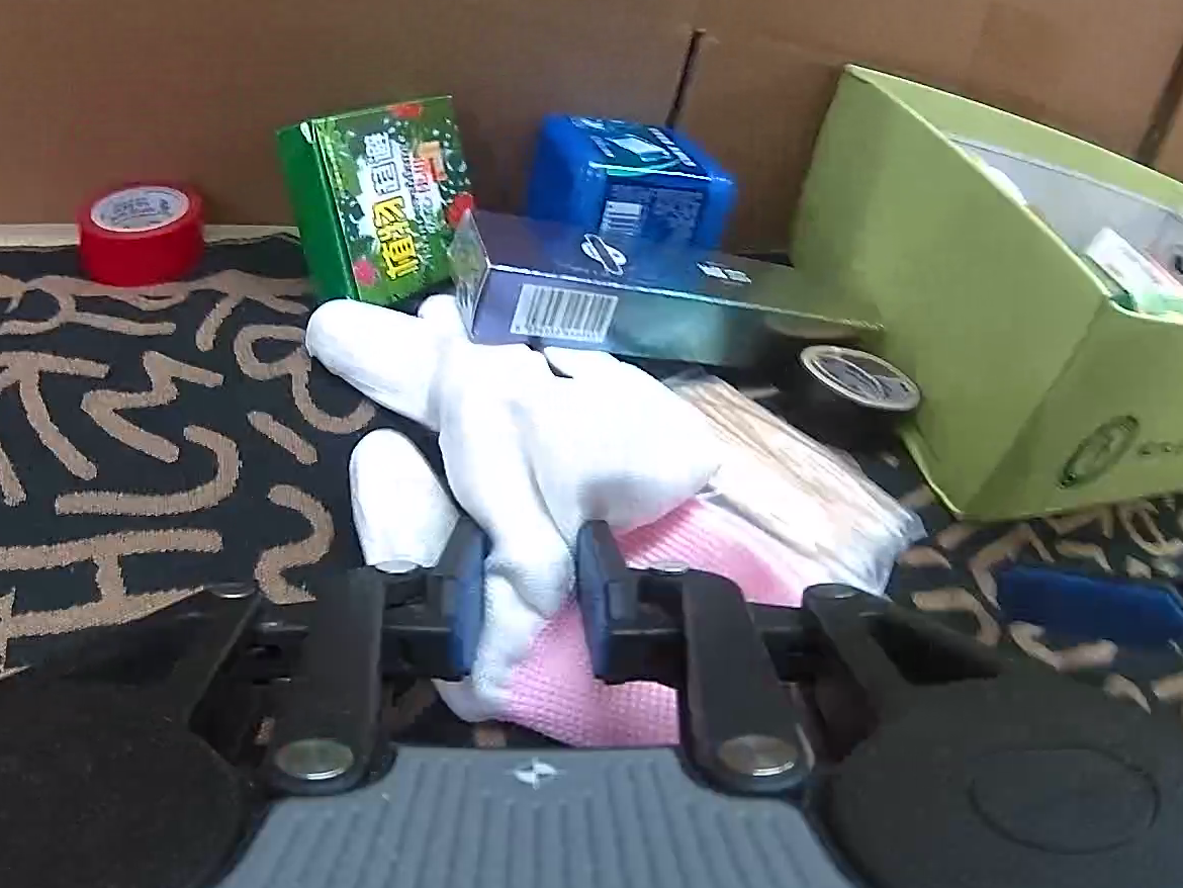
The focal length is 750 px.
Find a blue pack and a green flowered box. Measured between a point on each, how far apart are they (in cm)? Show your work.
Blue pack: pixel (614, 180), depth ~ 22.8 cm
Green flowered box: pixel (378, 180), depth ~ 21.9 cm
Difference across the image ~ 7.2 cm
Depth difference = 22.8 - 21.9 = 0.9 cm
Straight-line distance = sqrt(difference across the image**2 + depth difference**2) = sqrt(7.2**2 + 0.9**2) = 7.3 cm
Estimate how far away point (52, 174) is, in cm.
23.2
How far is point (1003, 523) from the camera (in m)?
0.205
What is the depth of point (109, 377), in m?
0.187
